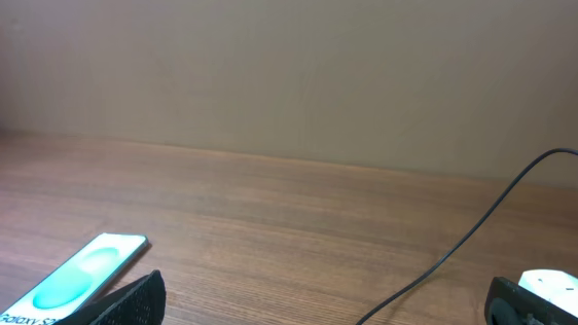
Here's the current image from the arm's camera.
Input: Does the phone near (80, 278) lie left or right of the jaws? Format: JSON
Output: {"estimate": "left"}
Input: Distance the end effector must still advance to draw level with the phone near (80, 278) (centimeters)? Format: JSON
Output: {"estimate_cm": 20}
